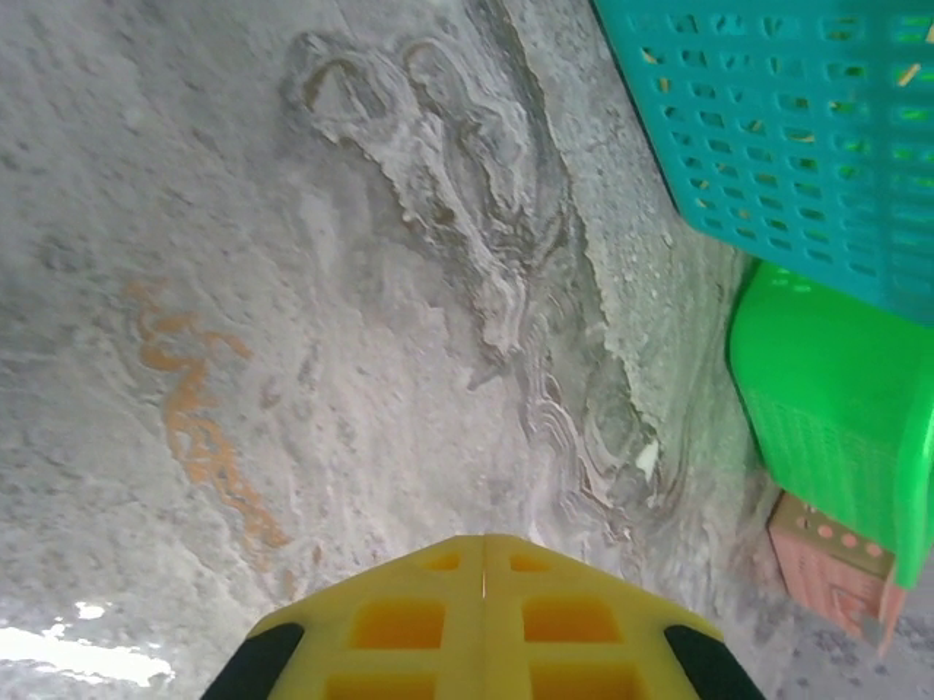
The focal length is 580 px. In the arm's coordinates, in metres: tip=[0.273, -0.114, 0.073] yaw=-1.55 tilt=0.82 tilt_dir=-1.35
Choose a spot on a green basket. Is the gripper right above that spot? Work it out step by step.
Green basket: at (832, 371)
Going straight down, the gripper lands at: (293, 448)
Gap right in the image: about 0.221 m
Gap up in the image: about -0.022 m (as if seen from straight overhead; perspective puts the point's pixel above the landing spot)
Image right, in the arm's axes = (cos(yaw), sin(yaw)) = (cos(-1.55), sin(-1.55)) = (0.021, -1.000)
Image up, in the arm's axes = (-sin(yaw), cos(yaw)) = (1.000, 0.021)
Move = gap right * image right + gap up * image up = 0.221 * (0.021, -1.000) + (-0.022) * (1.000, 0.021) = (-0.017, -0.221) m
New position = tip + move = (0.273, -0.114) + (-0.017, -0.221) = (0.256, -0.335) m
Length of the move = sqrt((-0.017)^2 + (-0.221)^2) = 0.222 m
Lined up (within 0.02 m)? 0.222 >= 0.02, so no
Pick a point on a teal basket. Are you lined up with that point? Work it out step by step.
Teal basket: at (785, 113)
Going straight down, the gripper lands at: (293, 448)
Gap right in the image: about 0.111 m
Gap up in the image: about 0.076 m
Image right, in the arm's axes = (cos(yaw), sin(yaw)) = (cos(-1.55), sin(-1.55)) = (0.021, -1.000)
Image up, in the arm's axes = (-sin(yaw), cos(yaw)) = (1.000, 0.021)
Move = gap right * image right + gap up * image up = 0.111 * (0.021, -1.000) + 0.076 * (1.000, 0.021) = (0.078, -0.109) m
New position = tip + move = (0.273, -0.114) + (0.078, -0.109) = (0.351, -0.223) m
Length of the move = sqrt(0.078^2 + (-0.109)^2) = 0.134 m
Lined up (within 0.02 m)? 0.134 >= 0.02, so no
